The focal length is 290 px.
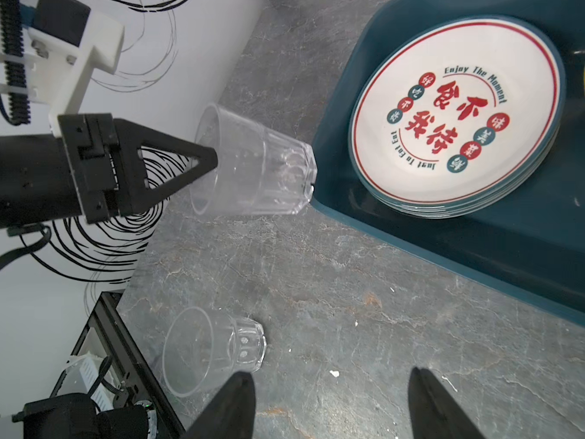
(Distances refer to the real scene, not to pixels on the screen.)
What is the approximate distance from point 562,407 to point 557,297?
2.94 inches

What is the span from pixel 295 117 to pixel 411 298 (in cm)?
31.4

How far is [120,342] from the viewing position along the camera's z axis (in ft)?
1.889

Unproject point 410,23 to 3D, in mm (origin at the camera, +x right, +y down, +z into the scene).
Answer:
(135, -210, 316)

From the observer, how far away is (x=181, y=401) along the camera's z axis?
17.42 inches

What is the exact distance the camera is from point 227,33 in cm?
66.0

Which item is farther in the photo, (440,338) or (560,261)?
(440,338)

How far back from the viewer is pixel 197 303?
1.588 feet

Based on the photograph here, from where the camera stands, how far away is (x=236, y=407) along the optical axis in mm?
81

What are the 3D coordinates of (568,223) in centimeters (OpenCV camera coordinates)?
(22.9, 0.3, 21.4)

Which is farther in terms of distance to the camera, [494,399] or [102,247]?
[102,247]

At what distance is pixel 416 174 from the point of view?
28.2 cm

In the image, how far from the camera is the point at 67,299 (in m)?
0.643

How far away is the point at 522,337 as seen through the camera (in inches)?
8.60

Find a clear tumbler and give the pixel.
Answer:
(251, 166)

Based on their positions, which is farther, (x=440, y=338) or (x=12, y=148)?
(x=440, y=338)

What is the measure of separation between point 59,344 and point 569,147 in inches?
34.73

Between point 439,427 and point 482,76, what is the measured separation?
1.018 ft
